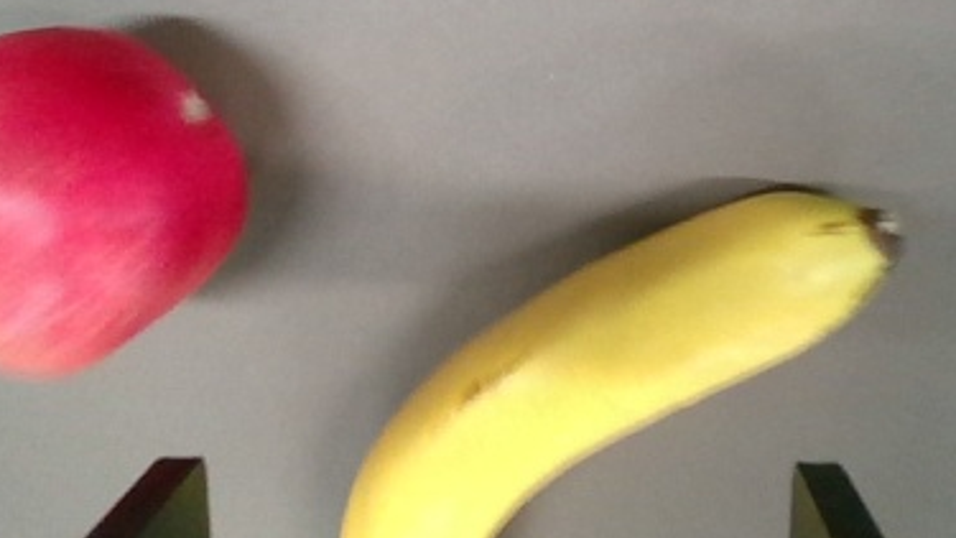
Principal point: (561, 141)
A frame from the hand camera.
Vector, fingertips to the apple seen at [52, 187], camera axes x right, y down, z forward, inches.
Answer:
(-3.6, -2.1, 1.4)
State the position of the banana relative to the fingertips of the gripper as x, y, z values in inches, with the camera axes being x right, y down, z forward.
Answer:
(2.1, -1.2, 2.5)
